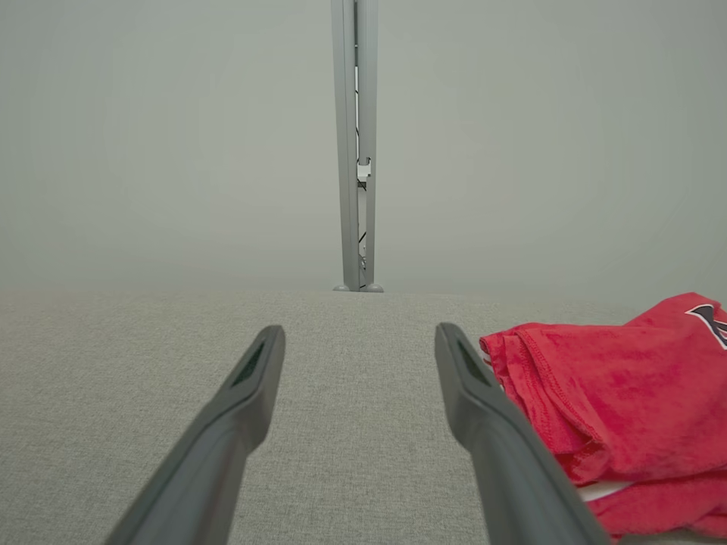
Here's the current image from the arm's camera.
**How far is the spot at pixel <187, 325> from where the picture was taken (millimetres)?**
Its depth is about 415 millimetres.

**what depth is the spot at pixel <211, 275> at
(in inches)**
Maybe 32.6 inches.

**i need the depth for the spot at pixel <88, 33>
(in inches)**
That's 26.3 inches.

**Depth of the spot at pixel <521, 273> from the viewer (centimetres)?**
78.0 centimetres, roughly.

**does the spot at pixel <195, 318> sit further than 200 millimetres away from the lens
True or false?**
true

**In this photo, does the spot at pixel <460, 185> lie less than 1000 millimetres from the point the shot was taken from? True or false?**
true

